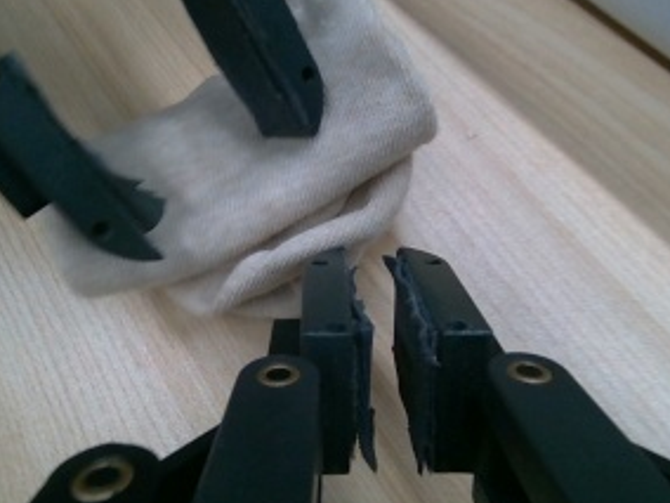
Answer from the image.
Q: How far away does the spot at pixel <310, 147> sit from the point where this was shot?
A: around 106 mm
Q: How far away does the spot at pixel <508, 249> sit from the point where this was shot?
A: around 132 mm
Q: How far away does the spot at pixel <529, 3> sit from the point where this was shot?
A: around 166 mm
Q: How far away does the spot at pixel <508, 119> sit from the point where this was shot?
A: around 148 mm
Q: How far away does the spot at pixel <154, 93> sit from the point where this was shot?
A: around 156 mm
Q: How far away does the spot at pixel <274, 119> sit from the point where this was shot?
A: around 106 mm
